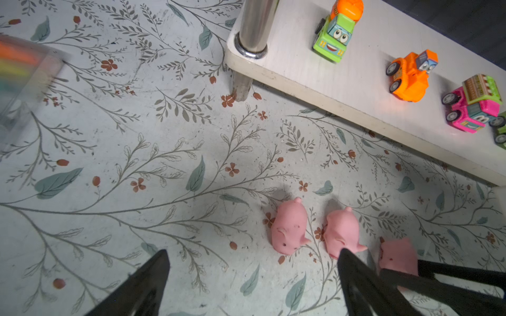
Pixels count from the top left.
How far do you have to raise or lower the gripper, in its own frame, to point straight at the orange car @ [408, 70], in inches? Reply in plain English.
The TCP, moving up or down in the gripper frame to center on the orange car @ [408, 70], needs to go 3.2 inches up.

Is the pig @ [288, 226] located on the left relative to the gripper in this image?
no

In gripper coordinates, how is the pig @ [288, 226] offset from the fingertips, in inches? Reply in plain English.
Using the gripper's own axes, the move from the fingertips to the pig @ [288, 226] is 1.3 inches right, 1.4 inches down and 2.2 inches forward.

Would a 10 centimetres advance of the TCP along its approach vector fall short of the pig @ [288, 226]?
no

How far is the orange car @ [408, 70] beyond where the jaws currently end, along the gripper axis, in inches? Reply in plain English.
Ignoring sideways offset, the orange car @ [408, 70] is ahead of the fingertips along the gripper's pointing direction by 5.3 inches.

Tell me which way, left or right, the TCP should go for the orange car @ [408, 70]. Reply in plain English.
To bring the tool in line with the orange car @ [408, 70], nudge it right.

